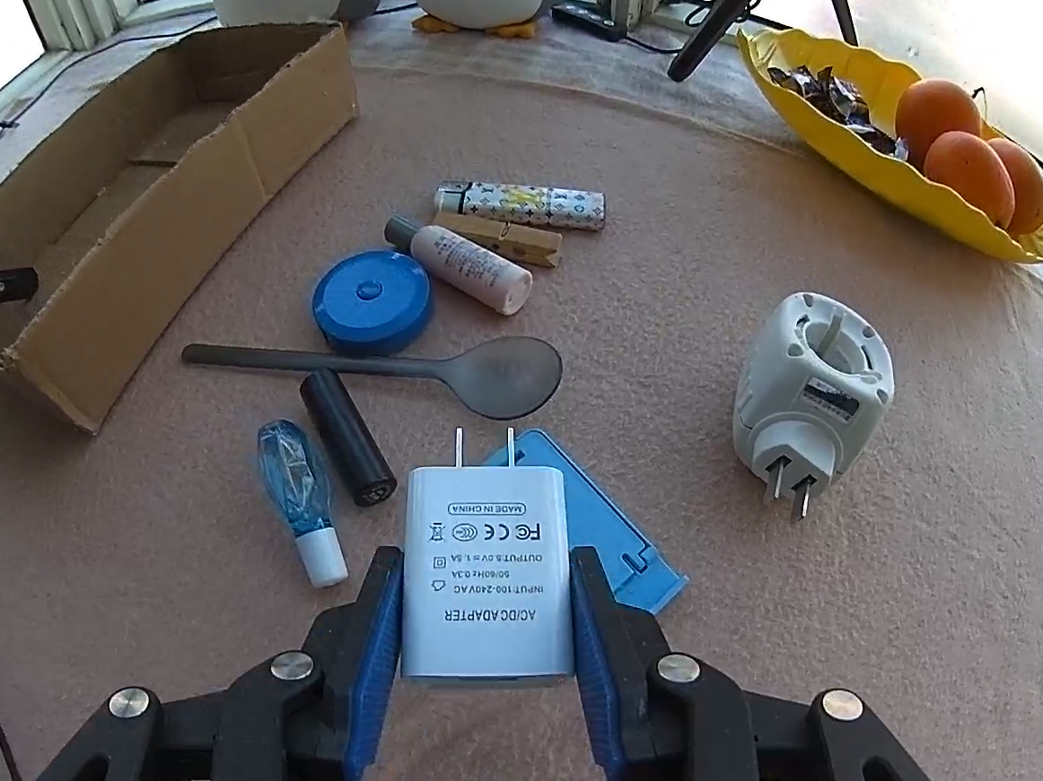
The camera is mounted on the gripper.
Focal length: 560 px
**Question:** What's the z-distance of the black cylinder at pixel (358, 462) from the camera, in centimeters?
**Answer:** approx. 17.9 cm

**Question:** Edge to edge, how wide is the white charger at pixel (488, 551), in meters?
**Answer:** approx. 0.033 m

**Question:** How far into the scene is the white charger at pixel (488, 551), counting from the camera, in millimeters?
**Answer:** approx. 111 mm

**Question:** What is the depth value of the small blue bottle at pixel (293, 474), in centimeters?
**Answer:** approx. 16.6 cm

